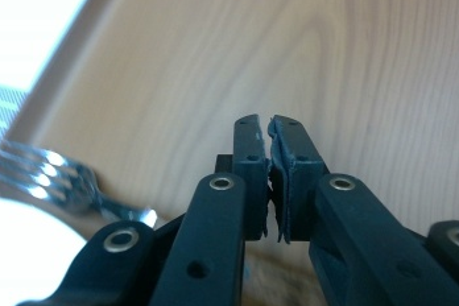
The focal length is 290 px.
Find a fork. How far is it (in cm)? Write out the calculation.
Location: (48, 174)
Endpoints: (66, 209), (84, 165)
Apparent size = √((84 − 66)² + (209 − 165)²) = 48 px
True size ≈ 2.3 cm
Distance = focal length × true size ÷ apparent size = 290 × 2.3 ÷ 48 = 13.9 cm
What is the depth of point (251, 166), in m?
0.081
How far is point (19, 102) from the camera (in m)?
0.183
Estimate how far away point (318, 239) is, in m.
0.078
